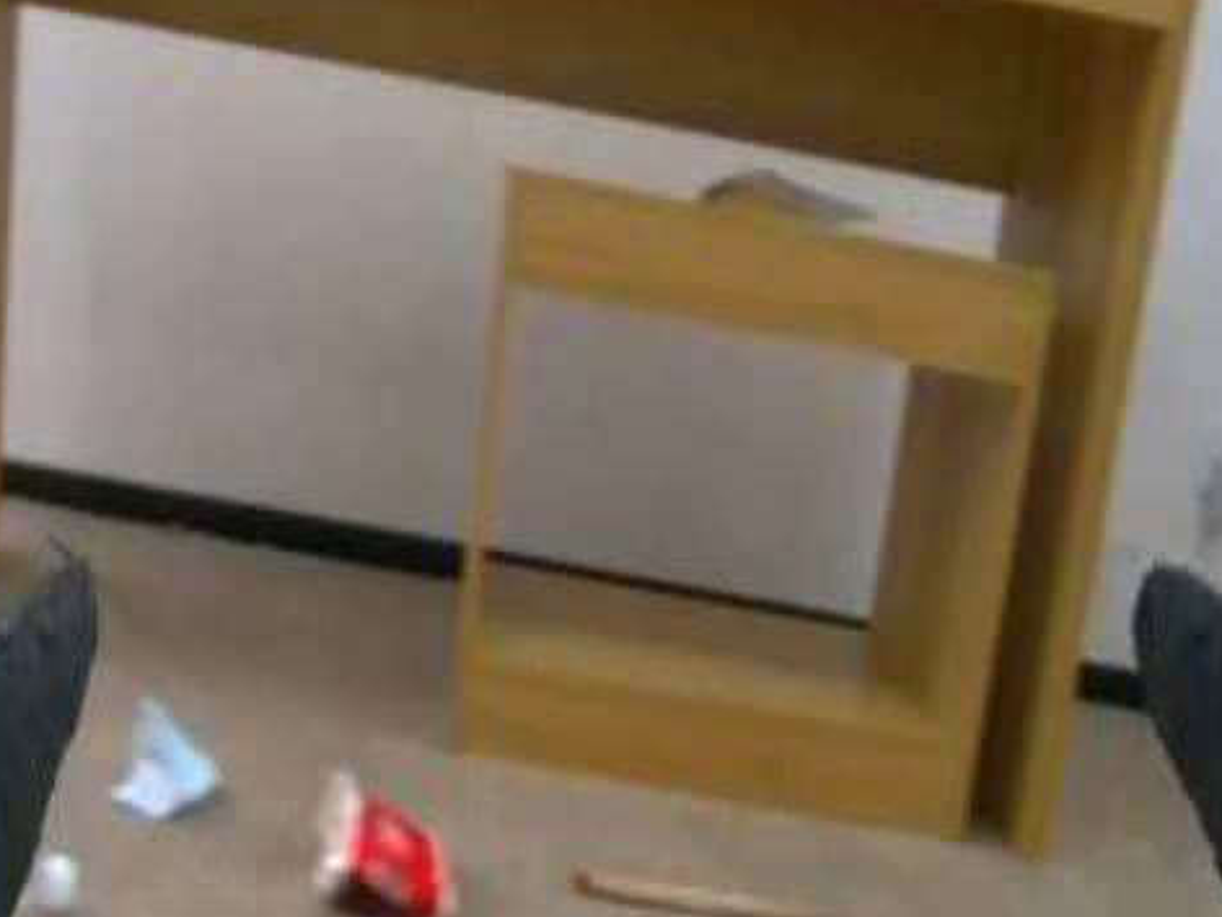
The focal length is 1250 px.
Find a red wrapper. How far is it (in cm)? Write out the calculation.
Pixel: (379, 863)
Opposite edges: (318, 824), (453, 911)
Apparent size = √((453 - 318)² + (911 - 824)²) = 161 px
True size ≈ 13.0 cm
Depth = focal length · true size / apparent size = 1250 · 13.0 / 161 = 100.9 cm
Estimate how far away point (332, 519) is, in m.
1.992
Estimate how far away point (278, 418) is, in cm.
197.1
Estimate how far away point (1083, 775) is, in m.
1.689
